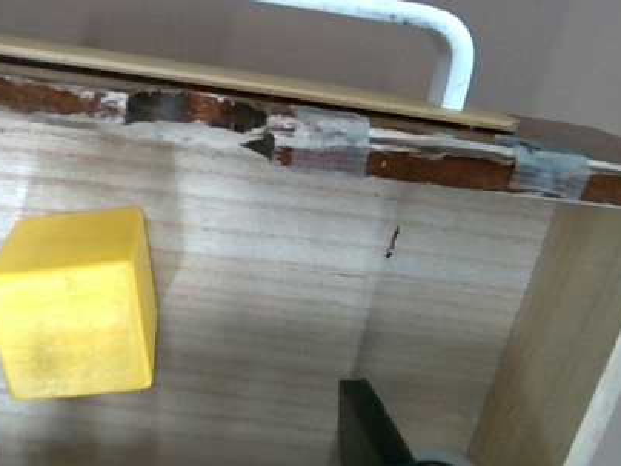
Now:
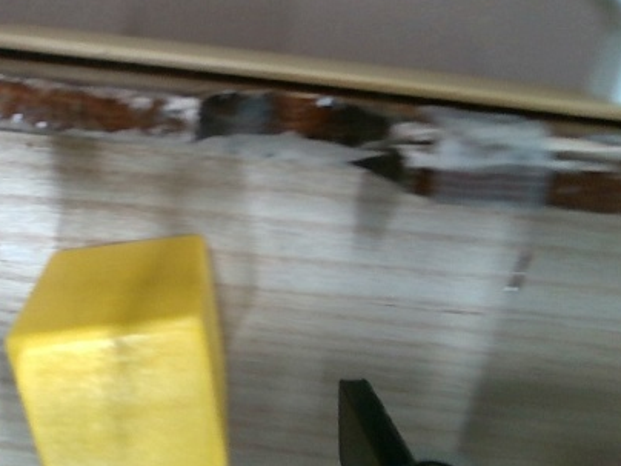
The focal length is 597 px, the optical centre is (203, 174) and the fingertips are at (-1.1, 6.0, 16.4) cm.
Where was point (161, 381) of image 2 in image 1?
[101, 312]
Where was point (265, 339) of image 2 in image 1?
[191, 295]
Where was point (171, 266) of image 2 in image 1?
[113, 228]
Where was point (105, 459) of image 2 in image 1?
[56, 376]
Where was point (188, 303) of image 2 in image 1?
[124, 252]
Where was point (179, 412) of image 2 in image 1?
[115, 338]
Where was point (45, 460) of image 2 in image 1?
[9, 377]
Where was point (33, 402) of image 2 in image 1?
[1, 328]
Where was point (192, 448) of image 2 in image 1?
[125, 367]
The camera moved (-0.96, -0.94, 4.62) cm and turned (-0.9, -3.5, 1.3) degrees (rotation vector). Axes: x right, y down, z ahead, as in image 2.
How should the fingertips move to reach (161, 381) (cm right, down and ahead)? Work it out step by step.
Same point in image 1: (101, 312)
Lens distortion: small
Without the rotation = (101, 312) rotated by (0.9, 3.5, -1.3) degrees = (141, 303)
Shift in y = 303 - 381 = -78 px
Pixels from centre = 303 - 174 = 129 px
Depth = (focal length * move down - pixels from centre * move ahead) / shift = (597 * (-0.94) - 129 * 4.62) / (-78) = (-561.18 - 595.98) / (-78) = -1157.16 / (-78) = 14.8 cm
Right of the camera = (x - centre x) * depth / focal length = (161 - 203) * 14.8 / 597 = -1.0 cm
Down from the camera = (y - centre y) * depth / focal length = (381 - 174) * 14.8 / 597 = 5.1 cm
From the fingertips = (right, down, depth) - fingertips = (-1.0, 5.1, 14.8) - (-1.1, 6.0, 16.4) = (0.1, -0.9, -1.6) cm
If I closed now, would that point be between the fingertips? yes
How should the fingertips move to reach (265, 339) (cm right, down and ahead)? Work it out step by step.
Same point in image 1: (191, 295)
Lens distortion: small
Without the rotation = (191, 295) rotated by (0.9, 3.5, -1.3) degrees = (230, 285)
Shift in y = 285 - 339 = -54 px
Pixels from centre = 285 - 174 = 111 px
Depth = (focal length * move down - pixels from centre * move ahead) / shift = (597 * (-0.94) - 111 * 4.62) / (-54) = (-561.18 - 512.82) / (-54) = -1074 / (-54) = 19.9 cm
Right of the camera = (x - centre x) * depth / focal length = (265 - 203) * 19.9 / 597 = 2.1 cm
Down from the camera = (y - centre y) * depth / focal length = (339 - 174) * 19.9 / 597 = 5.5 cm
From the fingertips = (right, down, depth) - fingertips = (2.1, 5.5, 19.9) - (-1.1, 6.0, 16.4) = (3.2, -0.5, 3.5) cm
If I closed now, would that point be between the fingertips? no
